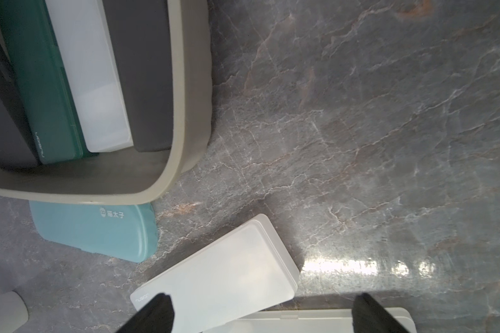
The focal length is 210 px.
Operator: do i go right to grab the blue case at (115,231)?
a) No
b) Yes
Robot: a
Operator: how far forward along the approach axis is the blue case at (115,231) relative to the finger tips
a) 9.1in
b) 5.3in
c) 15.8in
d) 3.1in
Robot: b
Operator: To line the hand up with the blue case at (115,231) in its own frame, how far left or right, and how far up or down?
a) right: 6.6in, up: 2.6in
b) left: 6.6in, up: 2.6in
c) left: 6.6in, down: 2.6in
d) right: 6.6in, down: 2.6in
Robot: c
